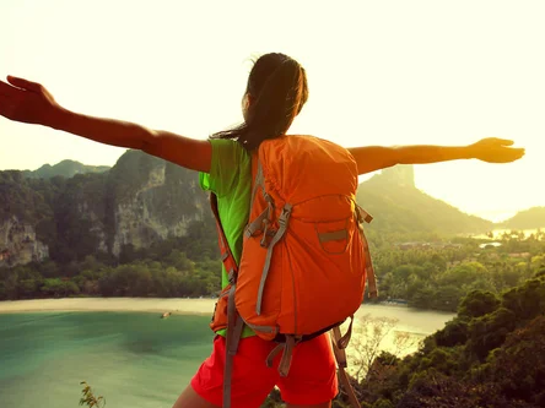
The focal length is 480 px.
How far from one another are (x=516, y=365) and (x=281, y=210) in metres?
7.15

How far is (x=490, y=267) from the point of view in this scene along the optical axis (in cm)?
3468

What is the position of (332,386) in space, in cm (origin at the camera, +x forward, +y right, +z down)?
(120, 15, 45)

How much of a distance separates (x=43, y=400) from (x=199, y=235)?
41.2 m

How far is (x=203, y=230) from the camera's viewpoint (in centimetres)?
6221

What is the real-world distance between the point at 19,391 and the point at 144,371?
17.8ft

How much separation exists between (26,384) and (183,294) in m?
20.8

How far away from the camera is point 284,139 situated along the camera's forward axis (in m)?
1.11

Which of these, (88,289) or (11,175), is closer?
(88,289)

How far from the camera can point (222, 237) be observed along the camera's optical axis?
1146 millimetres

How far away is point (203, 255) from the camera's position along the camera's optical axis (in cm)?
5590

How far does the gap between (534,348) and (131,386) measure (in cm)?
1888

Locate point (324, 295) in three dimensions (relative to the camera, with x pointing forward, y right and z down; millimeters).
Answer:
(1023, 111, 195)

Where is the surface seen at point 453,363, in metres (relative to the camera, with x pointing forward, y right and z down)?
(11.70, 4.40, 3.88)

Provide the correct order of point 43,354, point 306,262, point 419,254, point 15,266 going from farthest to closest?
point 15,266 → point 419,254 → point 43,354 → point 306,262

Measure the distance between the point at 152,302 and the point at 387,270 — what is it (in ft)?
66.1

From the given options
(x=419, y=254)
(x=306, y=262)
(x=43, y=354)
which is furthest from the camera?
(x=419, y=254)

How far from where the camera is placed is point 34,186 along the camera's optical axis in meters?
64.6

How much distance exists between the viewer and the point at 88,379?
76.7ft

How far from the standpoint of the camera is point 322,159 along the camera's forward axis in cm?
108

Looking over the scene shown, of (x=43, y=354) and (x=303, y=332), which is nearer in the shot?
(x=303, y=332)

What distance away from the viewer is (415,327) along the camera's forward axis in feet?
91.1
